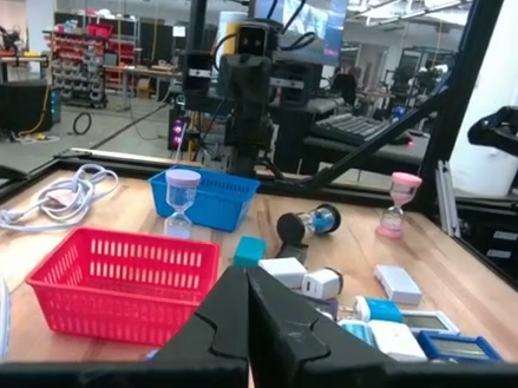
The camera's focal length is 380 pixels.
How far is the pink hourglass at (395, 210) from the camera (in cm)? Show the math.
Physical span ≈ 10.5 cm
Endpoints: (387, 236), (408, 173)
Span in the image = √((408 - 387)² + (236 - 173)²) = 66 px
Depth = focal length · physical span / span in the image = 380 · 10.5 / 66 = 60.5 cm
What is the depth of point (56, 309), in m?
0.32
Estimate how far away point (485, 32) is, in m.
0.64
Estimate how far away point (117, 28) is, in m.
4.62
